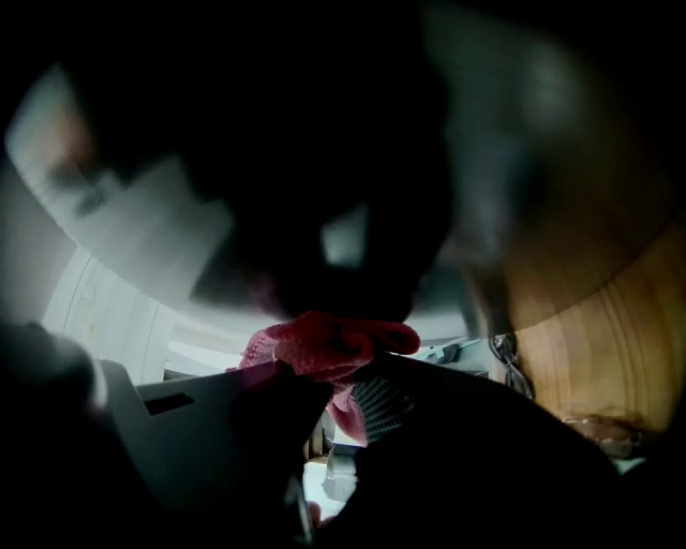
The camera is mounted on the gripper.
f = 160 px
From the camera, how far is the point at (211, 370)? -> 0.808 m
